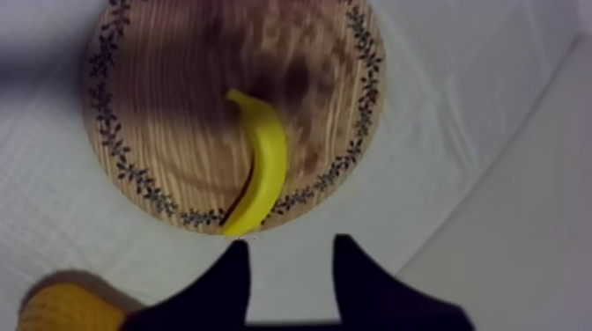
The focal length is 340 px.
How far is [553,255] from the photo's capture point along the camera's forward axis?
41.4 centimetres

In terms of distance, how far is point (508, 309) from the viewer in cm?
41.8

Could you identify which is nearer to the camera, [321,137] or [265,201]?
[265,201]

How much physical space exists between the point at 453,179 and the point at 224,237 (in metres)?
0.350

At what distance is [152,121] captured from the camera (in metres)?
0.286

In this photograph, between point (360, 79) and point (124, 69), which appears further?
point (360, 79)

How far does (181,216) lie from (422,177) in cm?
32.3

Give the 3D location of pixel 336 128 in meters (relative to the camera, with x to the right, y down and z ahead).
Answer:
(0.034, -0.041, 0.366)

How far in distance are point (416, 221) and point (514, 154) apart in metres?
0.222

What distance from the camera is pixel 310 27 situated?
1.022ft

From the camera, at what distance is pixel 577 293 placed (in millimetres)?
365

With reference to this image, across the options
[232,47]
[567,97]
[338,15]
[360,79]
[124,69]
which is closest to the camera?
[124,69]

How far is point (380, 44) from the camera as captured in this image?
34.1cm

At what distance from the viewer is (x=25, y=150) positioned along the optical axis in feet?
0.794

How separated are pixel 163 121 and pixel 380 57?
0.229 m

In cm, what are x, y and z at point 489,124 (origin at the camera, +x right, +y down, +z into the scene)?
(29.2, -6.7, 48.5)

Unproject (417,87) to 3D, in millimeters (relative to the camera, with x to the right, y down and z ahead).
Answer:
(137, -97, 397)

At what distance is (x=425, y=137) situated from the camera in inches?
17.21

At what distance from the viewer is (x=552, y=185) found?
18.06 inches

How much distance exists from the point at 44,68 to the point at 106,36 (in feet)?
0.217

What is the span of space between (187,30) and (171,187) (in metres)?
0.148

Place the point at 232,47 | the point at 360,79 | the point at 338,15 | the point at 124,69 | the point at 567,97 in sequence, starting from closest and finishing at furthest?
the point at 124,69
the point at 232,47
the point at 338,15
the point at 360,79
the point at 567,97

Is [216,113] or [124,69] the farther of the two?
[216,113]
